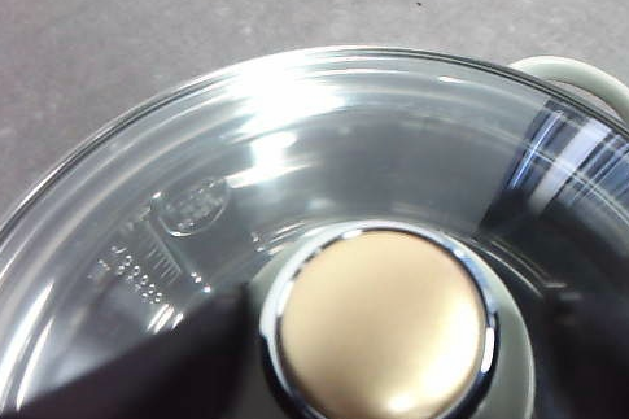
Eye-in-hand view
Determine the axial distance between the fingertips and the lid at 178,201. [inches]
Roughly 3.0 inches.
Quick one: lateral offset from the jaws to the lid at 178,201 (inches)?
Left by 3.0 inches.
